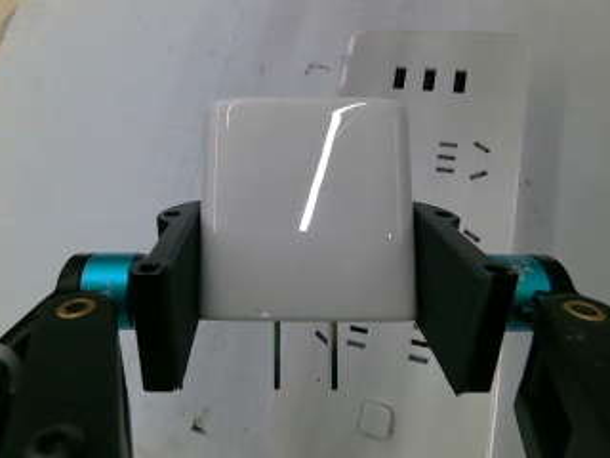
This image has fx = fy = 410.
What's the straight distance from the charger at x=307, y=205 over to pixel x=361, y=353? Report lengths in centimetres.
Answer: 11.2 centimetres
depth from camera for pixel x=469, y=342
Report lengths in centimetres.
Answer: 6.7 centimetres
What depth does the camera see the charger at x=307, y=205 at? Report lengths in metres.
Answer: 0.081 metres
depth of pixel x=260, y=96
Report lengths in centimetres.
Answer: 25.6 centimetres
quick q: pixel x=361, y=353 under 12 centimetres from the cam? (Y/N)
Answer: N
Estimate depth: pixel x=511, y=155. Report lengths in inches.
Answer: 7.6 inches
